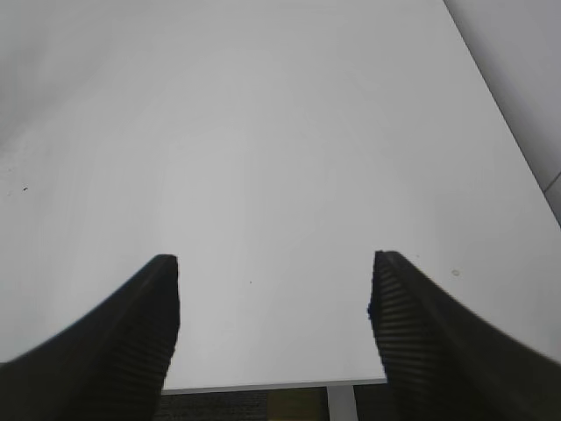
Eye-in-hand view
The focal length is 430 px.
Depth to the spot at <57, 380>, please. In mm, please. The depth is 65 millimetres.
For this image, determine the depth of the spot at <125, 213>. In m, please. About 0.411 metres.
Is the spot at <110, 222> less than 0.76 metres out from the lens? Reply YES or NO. YES.
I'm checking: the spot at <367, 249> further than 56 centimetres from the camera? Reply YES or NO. NO.
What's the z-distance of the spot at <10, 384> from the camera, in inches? 2.5 inches or so.
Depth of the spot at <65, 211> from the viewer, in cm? The camera is 40.7 centimetres from the spot at <65, 211>.
